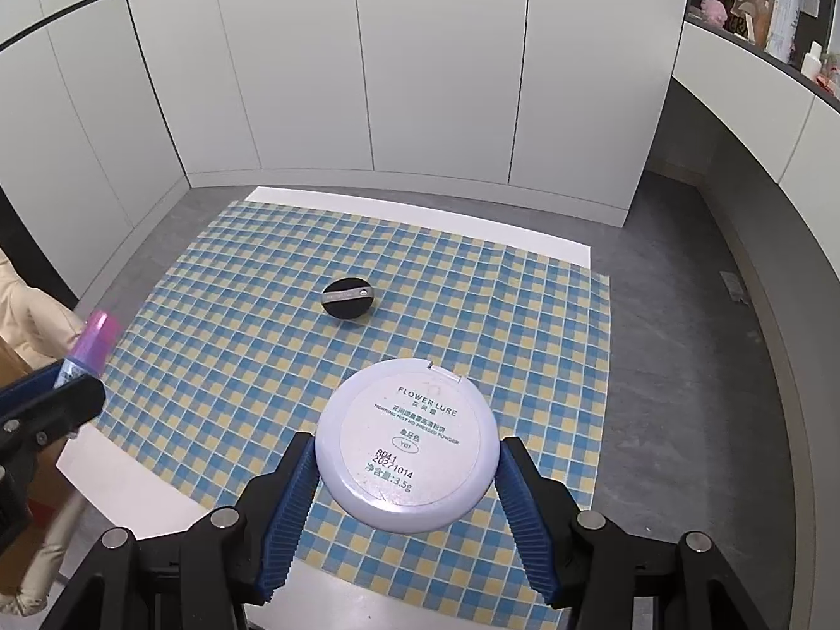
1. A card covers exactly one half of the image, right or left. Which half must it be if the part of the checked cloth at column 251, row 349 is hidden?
left
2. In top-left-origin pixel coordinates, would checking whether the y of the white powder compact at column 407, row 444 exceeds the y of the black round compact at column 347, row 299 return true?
yes
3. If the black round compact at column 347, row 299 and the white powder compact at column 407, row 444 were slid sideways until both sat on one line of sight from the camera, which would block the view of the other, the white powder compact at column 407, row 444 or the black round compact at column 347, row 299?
the white powder compact
